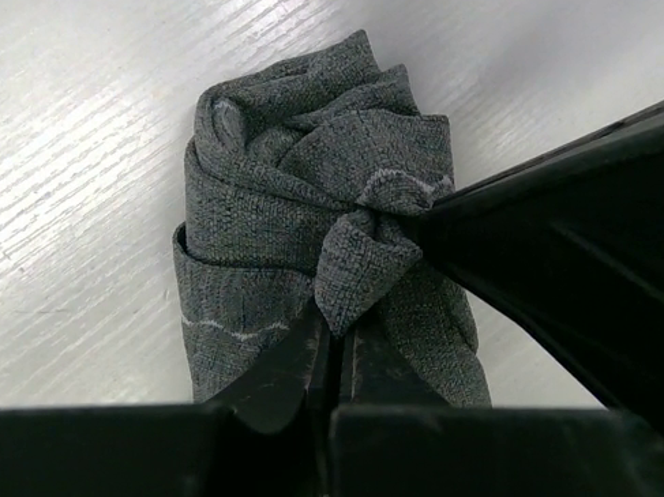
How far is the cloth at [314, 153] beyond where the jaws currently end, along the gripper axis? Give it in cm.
2.2 cm
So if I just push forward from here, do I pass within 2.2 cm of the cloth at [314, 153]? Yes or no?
no
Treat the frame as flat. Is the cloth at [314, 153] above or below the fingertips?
above
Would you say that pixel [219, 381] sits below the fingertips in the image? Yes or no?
yes
